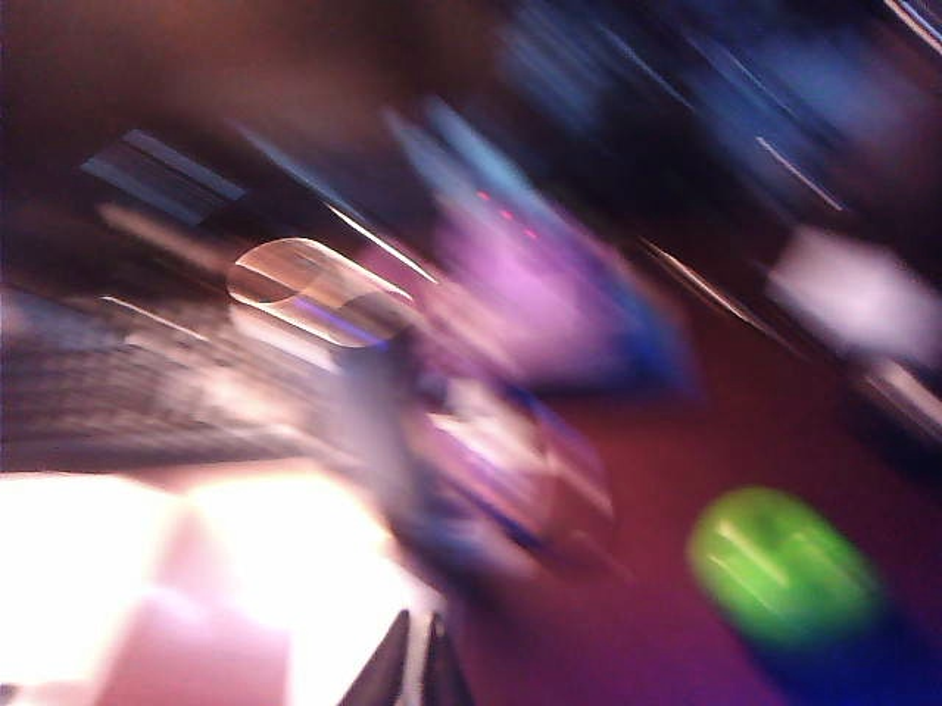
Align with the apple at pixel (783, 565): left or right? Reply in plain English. To bring the tool in line with the apple at pixel (783, 565), nudge it right.
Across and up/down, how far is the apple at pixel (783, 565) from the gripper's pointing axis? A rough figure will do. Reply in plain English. In the end effector's frame, pointing the fingers straight at the apple at pixel (783, 565) calls for a shift of 165 millimeters to the right and 188 millimeters down.
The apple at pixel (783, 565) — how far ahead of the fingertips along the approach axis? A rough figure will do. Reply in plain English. Along where the gripper points, the separation between its tips and the apple at pixel (783, 565) is 192 millimeters.
